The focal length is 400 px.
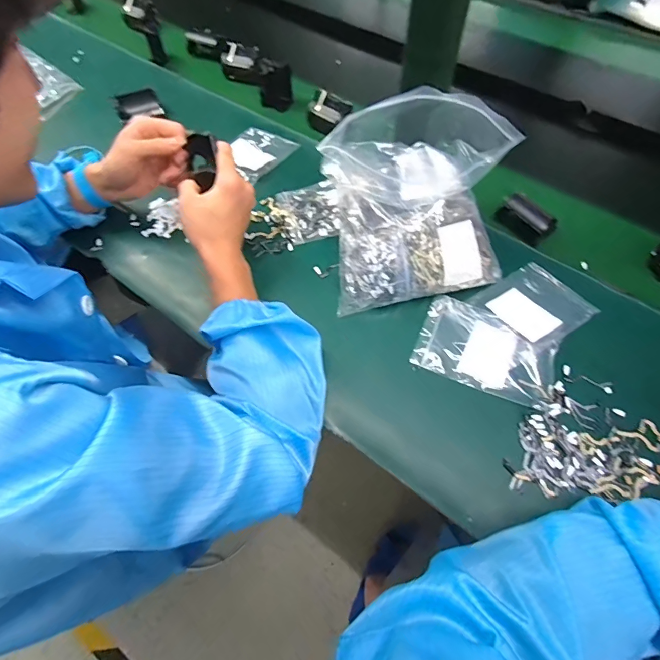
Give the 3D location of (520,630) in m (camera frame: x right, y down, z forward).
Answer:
(0.129, 0.204, 0.271)

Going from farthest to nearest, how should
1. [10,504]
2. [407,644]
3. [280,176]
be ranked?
1. [280,176]
2. [407,644]
3. [10,504]

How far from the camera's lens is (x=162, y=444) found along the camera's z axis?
10.81 inches

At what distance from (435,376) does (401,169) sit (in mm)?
232

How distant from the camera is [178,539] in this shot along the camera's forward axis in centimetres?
27.1

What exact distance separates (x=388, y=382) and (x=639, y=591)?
0.849 ft

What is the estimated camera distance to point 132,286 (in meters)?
0.512

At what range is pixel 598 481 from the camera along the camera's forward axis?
38.5 cm

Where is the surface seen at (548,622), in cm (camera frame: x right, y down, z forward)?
(15.1, 20.3, 27.7)

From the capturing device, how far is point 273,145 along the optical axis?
2.075ft

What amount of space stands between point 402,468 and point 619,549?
0.179 m

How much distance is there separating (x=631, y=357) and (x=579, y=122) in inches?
17.24

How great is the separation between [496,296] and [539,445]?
0.178 m

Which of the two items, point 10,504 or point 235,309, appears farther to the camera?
point 235,309

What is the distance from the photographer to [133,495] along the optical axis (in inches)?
9.79

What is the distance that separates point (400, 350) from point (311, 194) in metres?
0.272

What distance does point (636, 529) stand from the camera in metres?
0.305

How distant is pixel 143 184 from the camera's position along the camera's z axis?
0.520 meters

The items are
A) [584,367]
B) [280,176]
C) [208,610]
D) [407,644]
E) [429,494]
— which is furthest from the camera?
[208,610]

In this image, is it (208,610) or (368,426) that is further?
(208,610)

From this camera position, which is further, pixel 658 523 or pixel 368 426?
pixel 368 426

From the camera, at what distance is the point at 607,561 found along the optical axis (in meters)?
0.296

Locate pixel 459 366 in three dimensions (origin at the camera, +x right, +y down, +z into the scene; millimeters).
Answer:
(144, 41, 444)
